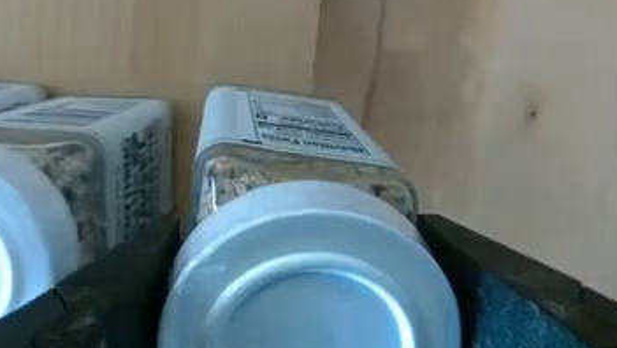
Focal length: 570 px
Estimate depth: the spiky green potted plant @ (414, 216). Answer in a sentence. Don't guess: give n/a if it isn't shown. n/a
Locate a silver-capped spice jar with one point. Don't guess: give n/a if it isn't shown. (308, 322)
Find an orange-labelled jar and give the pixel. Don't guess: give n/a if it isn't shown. n/a
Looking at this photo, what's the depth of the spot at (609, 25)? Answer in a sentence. The distance between the lens and the spot at (609, 25) is 9.2 inches.
